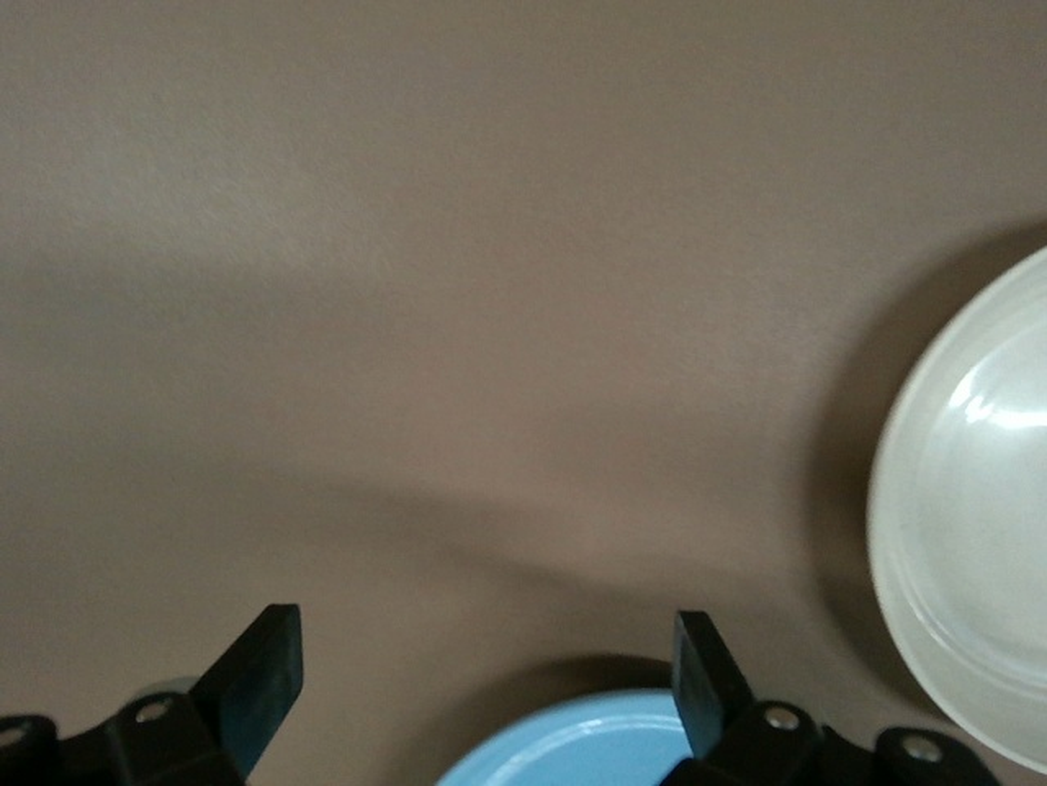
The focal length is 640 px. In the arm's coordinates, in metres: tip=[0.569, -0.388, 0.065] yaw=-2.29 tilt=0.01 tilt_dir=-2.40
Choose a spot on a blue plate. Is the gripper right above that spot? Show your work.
Blue plate: pixel (624, 737)
Going straight down, the gripper lands at: (499, 550)
Error right in the image: about 0.046 m
Error up in the image: about -0.072 m
Image right, in the arm's axes = (cos(yaw), sin(yaw)) = (cos(-2.29), sin(-2.29)) = (-0.659, -0.752)
Image up, in the arm's axes = (-sin(yaw), cos(yaw)) = (0.752, -0.659)
Move = error right * image right + error up * image up = 0.046 * (-0.659, -0.752) + (-0.072) * (0.752, -0.659) = (-0.084, 0.013) m
Goal = tip + move = (0.569, -0.388) + (-0.084, 0.013) = (0.485, -0.375) m
Length of the move = sqrt((-0.084)^2 + 0.013^2) = 0.085 m
Lined up (within 0.02 m)? 0.085 >= 0.02, so no
